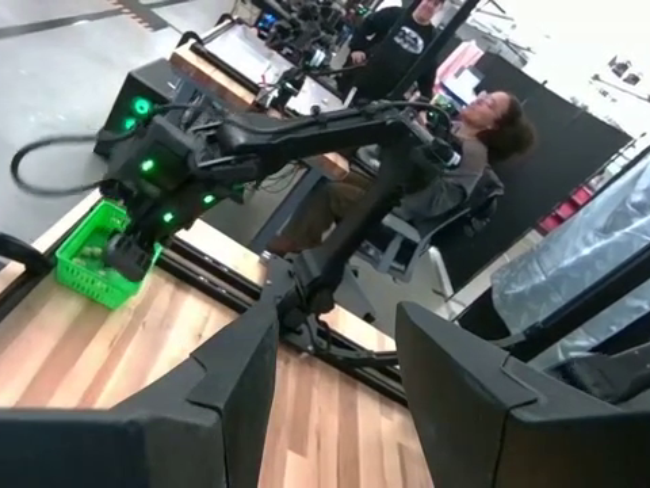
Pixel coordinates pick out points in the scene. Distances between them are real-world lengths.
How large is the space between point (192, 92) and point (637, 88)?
421.7 centimetres

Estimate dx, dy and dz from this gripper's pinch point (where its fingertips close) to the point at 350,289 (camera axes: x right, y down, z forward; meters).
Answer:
(0.146, 0.261, 2.615)

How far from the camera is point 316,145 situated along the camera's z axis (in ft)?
1.739

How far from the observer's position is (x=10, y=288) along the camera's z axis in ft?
1.688

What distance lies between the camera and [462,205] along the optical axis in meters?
2.184

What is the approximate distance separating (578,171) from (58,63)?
11.747 feet

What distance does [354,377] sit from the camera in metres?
0.830

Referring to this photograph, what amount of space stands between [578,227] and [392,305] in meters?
1.266

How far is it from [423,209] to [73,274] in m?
1.760

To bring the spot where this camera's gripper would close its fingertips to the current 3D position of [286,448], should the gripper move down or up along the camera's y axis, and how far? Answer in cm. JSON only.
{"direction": "down", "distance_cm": 27.2}

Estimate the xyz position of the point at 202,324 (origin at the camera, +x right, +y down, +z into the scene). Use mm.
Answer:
(-195, 128, 686)

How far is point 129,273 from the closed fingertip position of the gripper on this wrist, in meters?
0.457

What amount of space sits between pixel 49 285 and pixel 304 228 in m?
1.509

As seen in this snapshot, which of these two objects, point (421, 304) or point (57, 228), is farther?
point (421, 304)

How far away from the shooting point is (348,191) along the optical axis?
6.206 ft

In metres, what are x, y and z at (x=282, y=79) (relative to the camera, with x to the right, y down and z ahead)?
(-0.166, -0.634, 1.690)

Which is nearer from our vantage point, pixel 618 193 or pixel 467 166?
pixel 467 166

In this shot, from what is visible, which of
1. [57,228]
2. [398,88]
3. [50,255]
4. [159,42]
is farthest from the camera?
[159,42]

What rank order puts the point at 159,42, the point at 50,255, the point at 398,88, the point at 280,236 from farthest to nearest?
1. the point at 159,42
2. the point at 280,236
3. the point at 398,88
4. the point at 50,255

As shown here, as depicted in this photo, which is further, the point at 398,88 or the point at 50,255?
the point at 398,88

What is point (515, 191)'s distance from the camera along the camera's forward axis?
3684 mm

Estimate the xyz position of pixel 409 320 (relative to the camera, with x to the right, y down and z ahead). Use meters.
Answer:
(0.018, 0.017, 0.096)

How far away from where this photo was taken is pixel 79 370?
0.510 meters

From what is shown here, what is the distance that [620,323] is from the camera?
2278 mm

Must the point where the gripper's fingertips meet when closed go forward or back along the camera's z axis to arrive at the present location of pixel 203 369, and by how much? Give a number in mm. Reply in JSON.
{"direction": "back", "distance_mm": 42}

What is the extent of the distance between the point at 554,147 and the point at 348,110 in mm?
3559

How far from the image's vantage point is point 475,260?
12.199 ft
